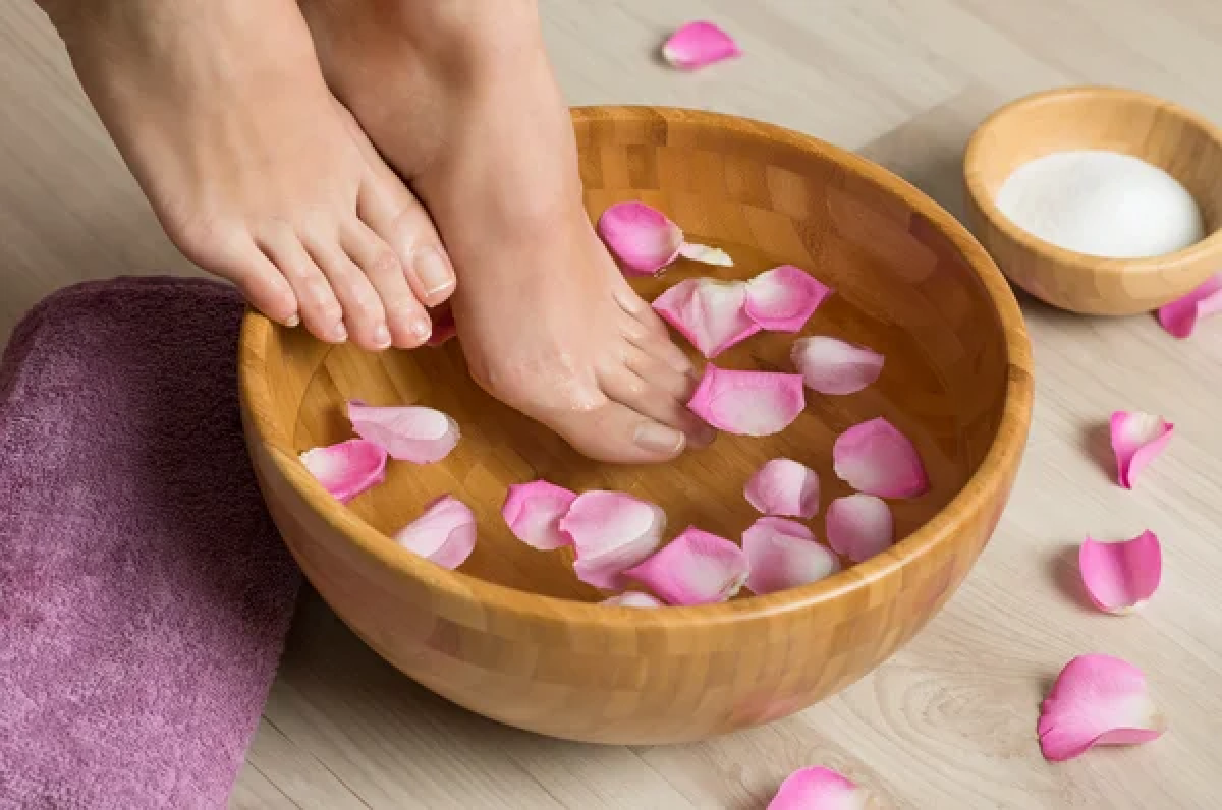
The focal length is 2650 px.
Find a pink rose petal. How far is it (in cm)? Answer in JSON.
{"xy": [1096, 709], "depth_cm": 100.3}
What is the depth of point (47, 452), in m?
1.03
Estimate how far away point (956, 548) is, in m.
0.90
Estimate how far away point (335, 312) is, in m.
1.01
